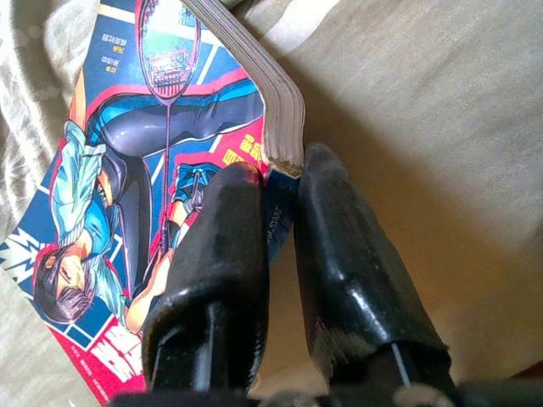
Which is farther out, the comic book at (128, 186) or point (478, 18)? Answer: the comic book at (128, 186)
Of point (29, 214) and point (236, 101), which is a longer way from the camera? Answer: point (29, 214)
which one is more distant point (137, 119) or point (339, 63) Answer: point (137, 119)
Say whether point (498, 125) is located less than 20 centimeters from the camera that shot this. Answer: yes
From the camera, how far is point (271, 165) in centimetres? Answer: 8.4 centimeters
